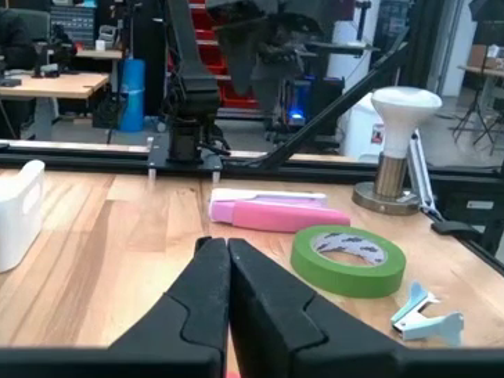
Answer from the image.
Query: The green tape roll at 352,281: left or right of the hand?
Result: That's right.
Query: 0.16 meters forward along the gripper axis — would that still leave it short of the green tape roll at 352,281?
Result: Yep.
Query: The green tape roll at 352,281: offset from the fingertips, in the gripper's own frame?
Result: You'd move 0.152 meters right, 0.187 meters down and 0.289 meters forward.
